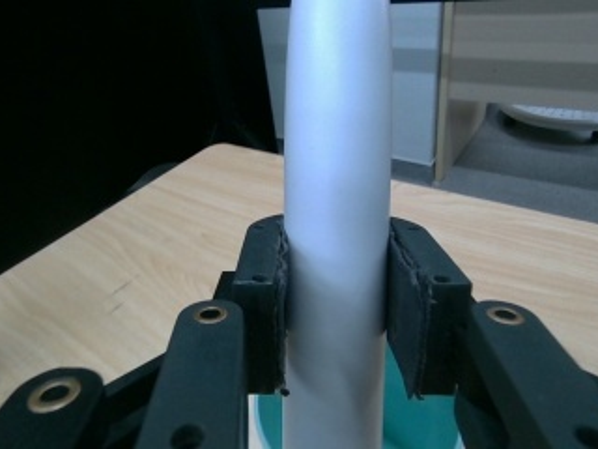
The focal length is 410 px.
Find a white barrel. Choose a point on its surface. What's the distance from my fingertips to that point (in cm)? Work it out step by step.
Where the fingertips would meet: at (330, 247), depth ~ 11.2 cm
White barrel: at (339, 83), depth ~ 8.4 cm
Ahead = object depth - fingertip depth = 8.4 - 11.2 = -2.8 cm
Right of the fingertips ~ 0.0 cm
Down from the fingertips ~ -3.6 cm
Total distance = sqrt(ahead**2 + right**2 + down**2) = sqrt((-2.8)**2 + 0.0**2 + (-3.6)**2) = 4.6 cm
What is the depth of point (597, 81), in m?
1.131
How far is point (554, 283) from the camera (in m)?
0.326
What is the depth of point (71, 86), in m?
1.022
